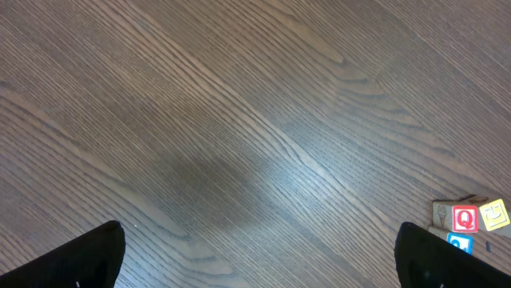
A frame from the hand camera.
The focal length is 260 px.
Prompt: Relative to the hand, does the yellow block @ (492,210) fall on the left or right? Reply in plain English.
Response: To line up with the yellow block @ (492,210), the gripper must shift right.

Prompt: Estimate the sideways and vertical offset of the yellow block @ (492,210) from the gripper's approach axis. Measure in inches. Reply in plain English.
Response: The in-plane displacement from the gripper axis to the yellow block @ (492,210) amounts to 10.8 inches to the right and 5.0 inches down.

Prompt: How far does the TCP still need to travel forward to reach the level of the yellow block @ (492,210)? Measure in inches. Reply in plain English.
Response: Along the gripper's pointing direction, the yellow block @ (492,210) lies ahead of the fingertips by 6.4 inches.

